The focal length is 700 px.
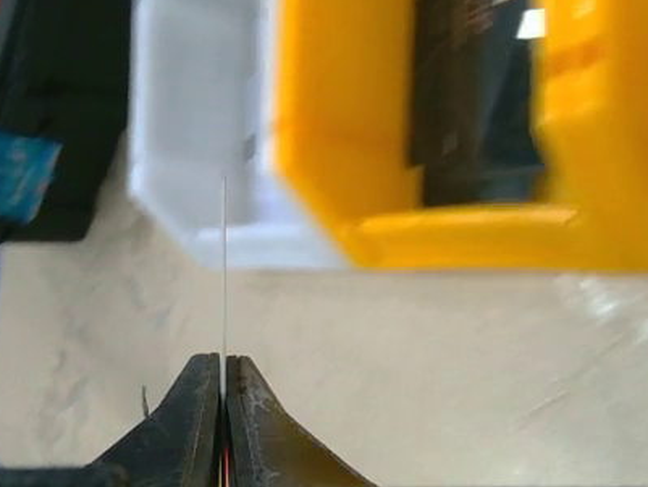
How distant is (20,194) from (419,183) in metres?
0.301

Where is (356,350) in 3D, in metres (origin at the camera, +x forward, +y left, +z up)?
(0.353, -0.015, -0.053)

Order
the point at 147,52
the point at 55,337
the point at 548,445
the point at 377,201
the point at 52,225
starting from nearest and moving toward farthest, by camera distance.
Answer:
the point at 548,445 < the point at 377,201 < the point at 147,52 < the point at 52,225 < the point at 55,337

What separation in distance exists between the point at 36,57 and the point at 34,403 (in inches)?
14.08

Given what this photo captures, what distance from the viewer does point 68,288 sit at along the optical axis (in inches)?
23.46

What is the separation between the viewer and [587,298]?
27.4 cm

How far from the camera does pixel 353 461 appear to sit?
35.1 centimetres

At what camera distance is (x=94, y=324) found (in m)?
0.558

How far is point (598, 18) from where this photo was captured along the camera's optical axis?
19.1 centimetres

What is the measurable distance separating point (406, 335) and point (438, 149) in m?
0.087

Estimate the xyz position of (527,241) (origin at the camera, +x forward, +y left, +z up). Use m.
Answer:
(0.247, -0.068, 0.000)

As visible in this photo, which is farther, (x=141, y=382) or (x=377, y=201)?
(x=141, y=382)

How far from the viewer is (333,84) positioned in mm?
292

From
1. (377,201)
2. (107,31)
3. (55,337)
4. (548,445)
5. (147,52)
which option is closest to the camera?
(548,445)

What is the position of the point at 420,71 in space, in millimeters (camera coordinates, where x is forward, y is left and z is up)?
(313, -41, 74)

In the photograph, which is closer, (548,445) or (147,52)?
(548,445)

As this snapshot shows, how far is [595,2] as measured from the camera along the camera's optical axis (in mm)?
191

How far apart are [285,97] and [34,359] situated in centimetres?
48.3

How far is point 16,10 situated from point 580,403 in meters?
0.371

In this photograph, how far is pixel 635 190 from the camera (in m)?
0.204

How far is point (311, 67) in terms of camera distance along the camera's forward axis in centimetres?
28.4

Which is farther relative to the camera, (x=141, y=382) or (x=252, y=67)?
(x=141, y=382)

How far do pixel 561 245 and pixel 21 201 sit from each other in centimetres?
37.9
